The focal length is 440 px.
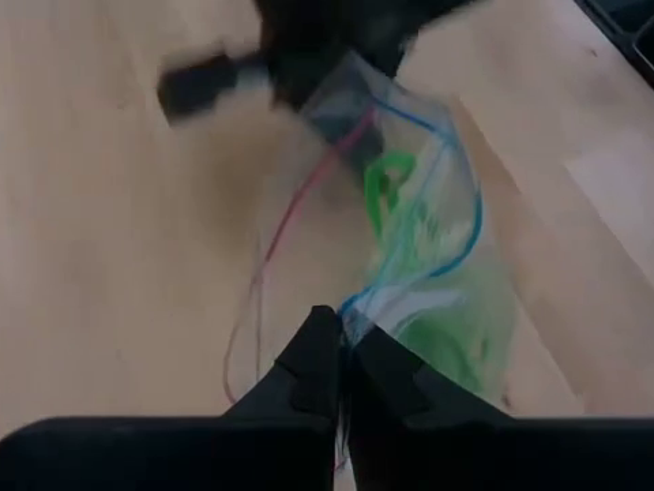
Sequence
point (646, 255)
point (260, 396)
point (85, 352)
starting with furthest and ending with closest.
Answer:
point (646, 255), point (85, 352), point (260, 396)

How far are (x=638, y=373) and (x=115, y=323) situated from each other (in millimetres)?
286

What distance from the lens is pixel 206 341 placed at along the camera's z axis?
8.91 inches

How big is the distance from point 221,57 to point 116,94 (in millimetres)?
141

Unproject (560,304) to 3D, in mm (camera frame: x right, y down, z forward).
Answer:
(136, 35, 265)

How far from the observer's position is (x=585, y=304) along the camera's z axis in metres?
0.267

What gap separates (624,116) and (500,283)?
0.187 m

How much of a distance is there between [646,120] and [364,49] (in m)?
0.258

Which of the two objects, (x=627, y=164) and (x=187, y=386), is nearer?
(x=187, y=386)

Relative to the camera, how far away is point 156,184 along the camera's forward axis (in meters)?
0.264

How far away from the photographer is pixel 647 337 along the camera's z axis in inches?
10.34

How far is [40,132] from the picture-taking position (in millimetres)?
269

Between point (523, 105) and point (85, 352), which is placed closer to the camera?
point (85, 352)

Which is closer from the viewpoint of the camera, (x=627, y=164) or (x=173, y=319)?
(x=173, y=319)

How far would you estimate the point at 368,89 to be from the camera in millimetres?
232

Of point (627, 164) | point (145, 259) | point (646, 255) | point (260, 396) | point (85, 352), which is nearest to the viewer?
point (260, 396)

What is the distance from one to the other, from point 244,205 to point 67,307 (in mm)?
112

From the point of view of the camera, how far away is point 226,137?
286 millimetres

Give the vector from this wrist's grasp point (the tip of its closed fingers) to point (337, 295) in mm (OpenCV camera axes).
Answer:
(2, 8, 139)

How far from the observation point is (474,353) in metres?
0.241

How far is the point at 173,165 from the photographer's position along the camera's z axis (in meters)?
0.271

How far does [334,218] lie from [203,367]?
11.4 cm

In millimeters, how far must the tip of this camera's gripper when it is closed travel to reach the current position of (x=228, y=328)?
136

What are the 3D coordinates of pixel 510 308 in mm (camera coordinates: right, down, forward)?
(105, 36, 259)

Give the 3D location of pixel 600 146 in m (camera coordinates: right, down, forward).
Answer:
(0.195, -0.071, 0.326)

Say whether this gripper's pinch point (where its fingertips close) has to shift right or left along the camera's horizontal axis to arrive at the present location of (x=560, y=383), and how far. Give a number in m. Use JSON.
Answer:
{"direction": "right", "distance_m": 0.122}

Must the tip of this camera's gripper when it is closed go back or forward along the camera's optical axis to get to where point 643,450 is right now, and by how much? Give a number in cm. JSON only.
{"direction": "back", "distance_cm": 7.3}
